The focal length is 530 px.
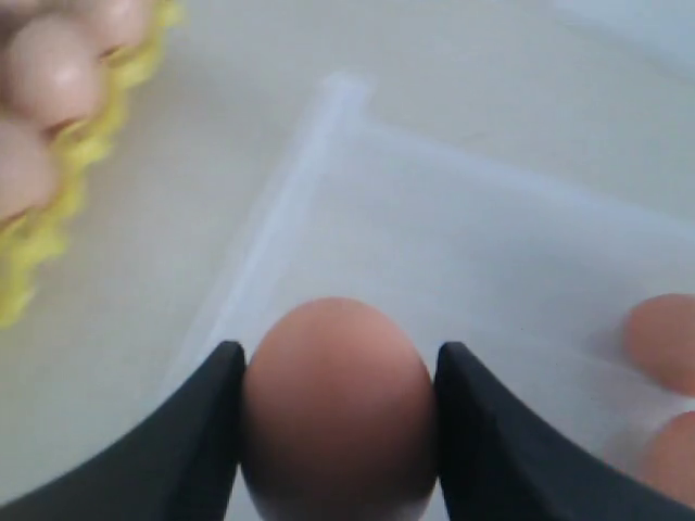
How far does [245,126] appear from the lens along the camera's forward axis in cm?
31.2

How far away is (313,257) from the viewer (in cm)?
27.4

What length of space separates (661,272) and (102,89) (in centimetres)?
29.0

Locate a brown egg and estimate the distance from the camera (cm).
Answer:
[339, 407], 9.2 cm

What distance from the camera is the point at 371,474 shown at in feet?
0.298

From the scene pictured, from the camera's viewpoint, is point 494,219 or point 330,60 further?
point 330,60

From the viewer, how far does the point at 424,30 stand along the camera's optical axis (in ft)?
1.161

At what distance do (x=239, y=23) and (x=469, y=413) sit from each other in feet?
1.045

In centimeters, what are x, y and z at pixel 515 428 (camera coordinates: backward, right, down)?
(-8.4, 2.6, 3.0)

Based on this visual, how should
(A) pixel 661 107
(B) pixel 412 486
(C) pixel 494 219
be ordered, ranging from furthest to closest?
(A) pixel 661 107 > (C) pixel 494 219 > (B) pixel 412 486

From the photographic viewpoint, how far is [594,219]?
0.294 meters

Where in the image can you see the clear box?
(489,250)

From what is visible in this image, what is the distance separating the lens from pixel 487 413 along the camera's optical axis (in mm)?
88

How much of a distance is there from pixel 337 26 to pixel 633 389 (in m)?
0.271

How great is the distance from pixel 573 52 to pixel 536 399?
8.99 inches

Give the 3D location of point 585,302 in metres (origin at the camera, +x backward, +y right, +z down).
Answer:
(-0.274, 0.122, 0.033)

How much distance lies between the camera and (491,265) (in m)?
0.280

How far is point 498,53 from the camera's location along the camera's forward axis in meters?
0.348

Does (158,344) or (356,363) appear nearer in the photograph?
(356,363)
